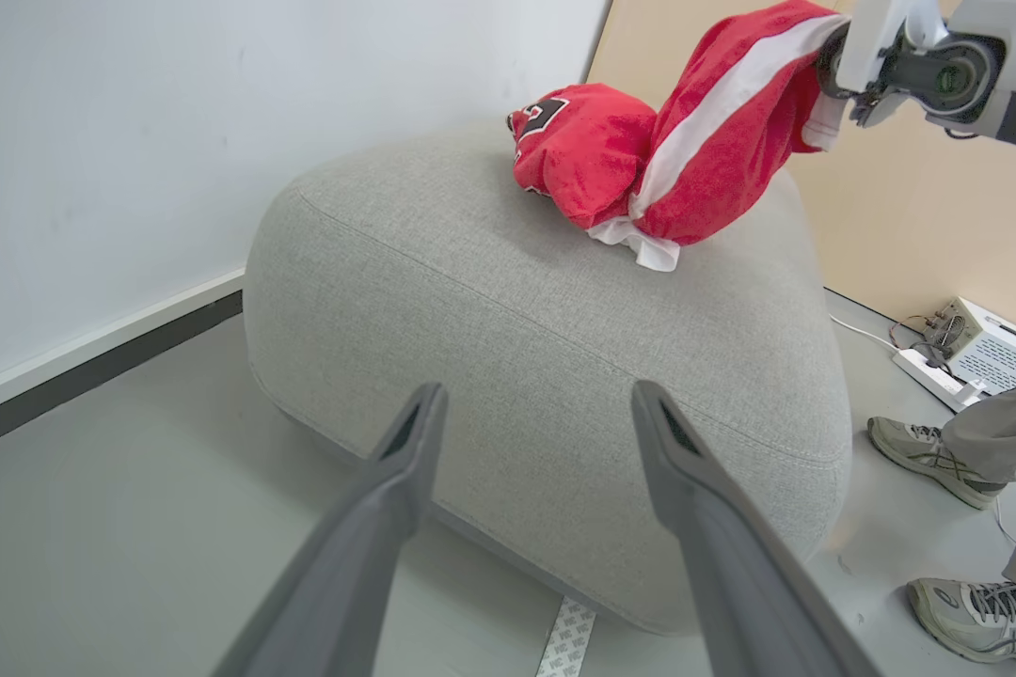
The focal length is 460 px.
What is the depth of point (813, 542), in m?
0.339
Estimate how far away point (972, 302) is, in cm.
135.1
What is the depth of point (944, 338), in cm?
132.6
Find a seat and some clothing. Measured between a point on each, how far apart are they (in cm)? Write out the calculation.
Seat: at (537, 310), depth ≈ 34.6 cm
Clothing: at (725, 133), depth ≈ 31.5 cm
Difference across the image ≈ 17.8 cm
Depth difference = 34.6 - 31.5 = 3.1 cm
Distance = √(difference across the image² + depth difference²) = √(17.8² + 3.1²) = 18.1 cm
